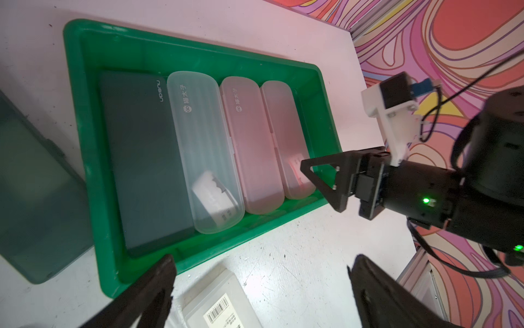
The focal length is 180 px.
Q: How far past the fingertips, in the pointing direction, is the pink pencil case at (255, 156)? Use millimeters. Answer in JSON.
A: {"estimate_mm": 208}
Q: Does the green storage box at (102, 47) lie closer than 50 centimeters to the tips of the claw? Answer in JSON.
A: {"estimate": true}
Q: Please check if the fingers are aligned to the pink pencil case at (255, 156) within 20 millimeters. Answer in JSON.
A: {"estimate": false}
